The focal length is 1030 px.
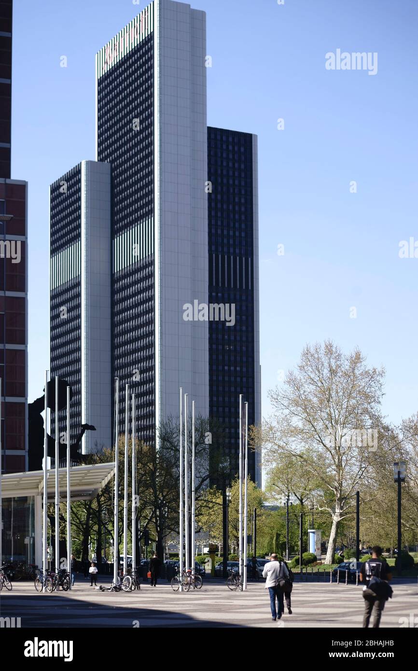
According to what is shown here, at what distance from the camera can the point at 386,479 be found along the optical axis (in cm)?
7406

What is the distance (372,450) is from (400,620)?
49528 mm

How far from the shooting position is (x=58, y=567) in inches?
2066

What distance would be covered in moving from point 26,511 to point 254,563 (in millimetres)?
14843

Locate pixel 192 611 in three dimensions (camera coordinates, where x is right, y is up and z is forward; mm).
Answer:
(-506, -8626, 32062)

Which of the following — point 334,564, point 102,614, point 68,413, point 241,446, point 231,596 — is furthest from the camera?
point 334,564

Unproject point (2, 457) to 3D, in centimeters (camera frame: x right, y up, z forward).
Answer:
(-1535, -910, 7625)

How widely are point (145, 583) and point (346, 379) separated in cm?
2331

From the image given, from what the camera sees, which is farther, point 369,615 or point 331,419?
point 331,419

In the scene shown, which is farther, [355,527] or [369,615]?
[355,527]

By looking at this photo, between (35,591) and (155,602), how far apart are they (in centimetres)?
1328

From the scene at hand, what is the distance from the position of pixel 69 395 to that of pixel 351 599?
26.2 metres

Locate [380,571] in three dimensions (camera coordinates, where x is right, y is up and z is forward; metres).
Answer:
(3.43, -4.72, 20.47)

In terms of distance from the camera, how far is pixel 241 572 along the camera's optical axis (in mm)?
51812

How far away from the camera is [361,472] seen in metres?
75.9

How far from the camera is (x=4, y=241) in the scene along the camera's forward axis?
75.8 meters

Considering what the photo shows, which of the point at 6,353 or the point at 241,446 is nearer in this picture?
the point at 241,446

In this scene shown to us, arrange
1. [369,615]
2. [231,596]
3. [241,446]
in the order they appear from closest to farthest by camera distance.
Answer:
[369,615]
[231,596]
[241,446]

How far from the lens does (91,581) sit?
5825 cm

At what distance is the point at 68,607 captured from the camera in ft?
117

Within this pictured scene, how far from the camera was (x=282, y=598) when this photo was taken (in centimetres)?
2752

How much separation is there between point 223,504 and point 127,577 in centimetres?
2199

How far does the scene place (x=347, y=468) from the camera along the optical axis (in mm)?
76750
